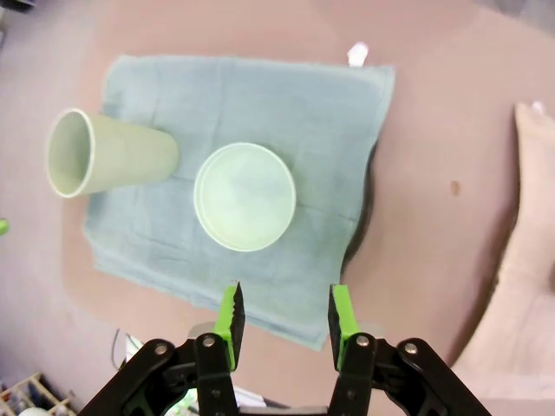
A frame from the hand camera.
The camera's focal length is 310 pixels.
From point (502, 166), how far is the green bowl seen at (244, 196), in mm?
295 mm

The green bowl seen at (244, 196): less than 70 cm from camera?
yes

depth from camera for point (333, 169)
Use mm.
342 mm

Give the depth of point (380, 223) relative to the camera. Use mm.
343 mm

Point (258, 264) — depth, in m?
0.382 m

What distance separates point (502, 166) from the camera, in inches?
11.5 in

